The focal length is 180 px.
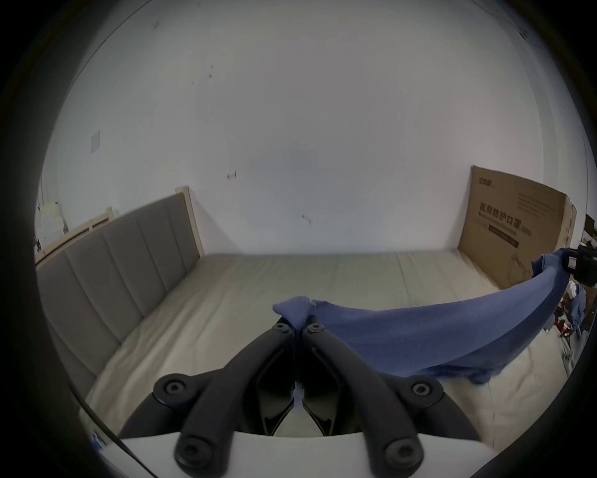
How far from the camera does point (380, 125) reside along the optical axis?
1.958 ft

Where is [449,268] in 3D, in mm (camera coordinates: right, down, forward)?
(704, 133, 618)

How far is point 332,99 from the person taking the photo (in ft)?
1.877

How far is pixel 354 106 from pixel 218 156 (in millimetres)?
638

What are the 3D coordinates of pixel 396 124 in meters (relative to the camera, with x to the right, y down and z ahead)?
(0.425, -0.501, 0.583)

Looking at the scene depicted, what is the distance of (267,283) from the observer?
0.645 meters

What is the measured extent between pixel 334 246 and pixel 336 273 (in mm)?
196

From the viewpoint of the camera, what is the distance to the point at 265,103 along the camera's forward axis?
59.7cm

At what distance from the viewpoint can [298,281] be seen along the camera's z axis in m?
0.647

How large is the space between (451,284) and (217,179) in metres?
1.133

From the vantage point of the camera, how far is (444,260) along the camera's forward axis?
0.682 meters

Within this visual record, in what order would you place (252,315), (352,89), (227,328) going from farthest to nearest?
(352,89) → (252,315) → (227,328)

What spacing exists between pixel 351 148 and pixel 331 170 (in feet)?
0.427

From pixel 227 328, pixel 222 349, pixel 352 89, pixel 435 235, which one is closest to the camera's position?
pixel 222 349

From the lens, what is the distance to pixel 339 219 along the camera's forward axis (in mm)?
791

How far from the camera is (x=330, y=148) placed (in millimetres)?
666

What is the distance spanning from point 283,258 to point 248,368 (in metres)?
0.763

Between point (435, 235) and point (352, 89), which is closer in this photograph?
point (352, 89)

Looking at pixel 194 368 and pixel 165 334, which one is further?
pixel 165 334

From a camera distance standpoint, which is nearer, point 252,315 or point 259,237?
point 252,315

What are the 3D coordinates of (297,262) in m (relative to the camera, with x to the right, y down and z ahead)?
(-0.005, 0.103, 0.773)

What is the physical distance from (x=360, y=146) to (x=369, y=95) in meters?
0.247

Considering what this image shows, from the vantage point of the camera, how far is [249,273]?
28.14 inches
